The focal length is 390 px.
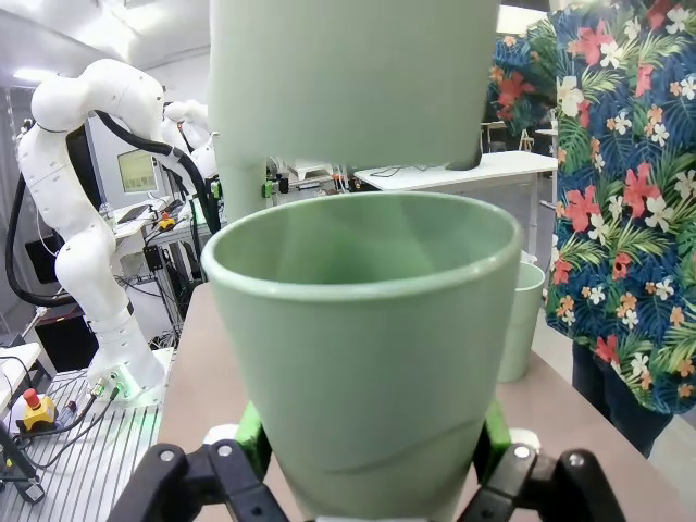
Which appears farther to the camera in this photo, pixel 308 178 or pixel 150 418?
pixel 308 178

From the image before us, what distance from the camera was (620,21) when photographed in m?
0.36

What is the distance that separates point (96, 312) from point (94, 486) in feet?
1.22

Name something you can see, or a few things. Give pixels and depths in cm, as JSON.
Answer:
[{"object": "lone mint cup", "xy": [522, 322], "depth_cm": 46.9}]

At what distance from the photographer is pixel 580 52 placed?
454mm

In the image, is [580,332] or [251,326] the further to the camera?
[580,332]

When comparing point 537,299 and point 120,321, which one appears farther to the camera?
point 120,321

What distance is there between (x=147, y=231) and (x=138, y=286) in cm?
37.1

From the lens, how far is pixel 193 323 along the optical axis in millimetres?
824

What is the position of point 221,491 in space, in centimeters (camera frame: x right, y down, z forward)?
(-3.2, 5.5, 8.6)

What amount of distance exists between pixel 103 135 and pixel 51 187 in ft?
16.57

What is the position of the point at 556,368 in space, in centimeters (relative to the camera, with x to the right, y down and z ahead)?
(104.6, 47.6, 174.7)

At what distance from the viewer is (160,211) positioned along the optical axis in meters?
2.54

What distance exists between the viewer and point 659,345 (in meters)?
0.44

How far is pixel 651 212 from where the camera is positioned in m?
0.42

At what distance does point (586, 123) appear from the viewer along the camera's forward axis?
1.611 ft

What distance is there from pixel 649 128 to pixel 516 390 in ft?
1.33

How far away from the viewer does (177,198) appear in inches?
115.55
